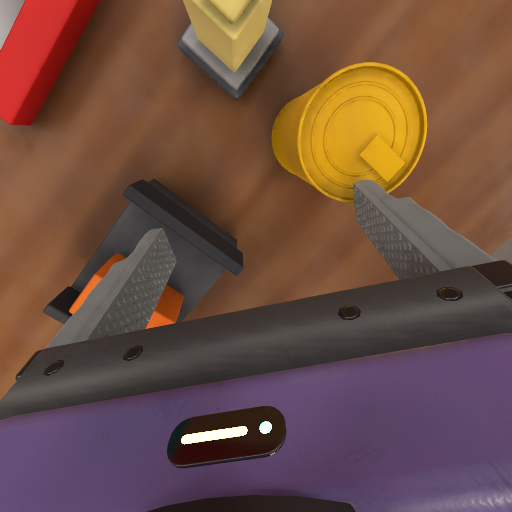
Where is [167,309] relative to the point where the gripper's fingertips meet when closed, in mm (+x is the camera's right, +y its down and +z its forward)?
(-73, 61, 67)

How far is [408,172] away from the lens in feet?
0.586

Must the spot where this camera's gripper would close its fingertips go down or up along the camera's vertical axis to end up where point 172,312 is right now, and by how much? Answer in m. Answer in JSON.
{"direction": "down", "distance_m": 0.064}

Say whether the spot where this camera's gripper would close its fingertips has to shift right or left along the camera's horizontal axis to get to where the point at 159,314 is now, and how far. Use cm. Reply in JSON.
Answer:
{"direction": "left", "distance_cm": 7.6}

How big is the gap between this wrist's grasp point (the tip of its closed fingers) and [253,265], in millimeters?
152

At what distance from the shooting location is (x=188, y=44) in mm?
232

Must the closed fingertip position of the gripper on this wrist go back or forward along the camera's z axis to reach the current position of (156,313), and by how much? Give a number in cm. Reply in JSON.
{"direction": "forward", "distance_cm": 5.6}

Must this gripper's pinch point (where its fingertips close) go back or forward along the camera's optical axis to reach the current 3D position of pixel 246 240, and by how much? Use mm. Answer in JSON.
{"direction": "forward", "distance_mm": 139}

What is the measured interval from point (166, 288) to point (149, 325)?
0.136 feet

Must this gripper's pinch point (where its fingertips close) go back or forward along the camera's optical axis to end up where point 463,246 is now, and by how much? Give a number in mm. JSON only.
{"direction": "back", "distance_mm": 89}

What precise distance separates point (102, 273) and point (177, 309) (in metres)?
0.065

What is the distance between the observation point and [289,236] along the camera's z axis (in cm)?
32.5

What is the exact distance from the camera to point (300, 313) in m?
0.071

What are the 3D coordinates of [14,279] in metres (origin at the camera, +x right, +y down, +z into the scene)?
(-0.248, 0.024, 0.323)

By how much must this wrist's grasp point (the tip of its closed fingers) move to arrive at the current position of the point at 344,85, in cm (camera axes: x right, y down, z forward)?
(4.4, -7.1, -2.0)

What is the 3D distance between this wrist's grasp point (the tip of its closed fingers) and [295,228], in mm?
143

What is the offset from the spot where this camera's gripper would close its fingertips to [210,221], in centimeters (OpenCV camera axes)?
(-4.6, -1.5, 12.3)

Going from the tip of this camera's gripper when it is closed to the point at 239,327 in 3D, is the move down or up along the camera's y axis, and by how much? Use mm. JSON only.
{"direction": "down", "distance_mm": 35}

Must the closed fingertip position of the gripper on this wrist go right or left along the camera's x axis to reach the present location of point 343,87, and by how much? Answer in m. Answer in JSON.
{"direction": "right", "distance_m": 0.044}
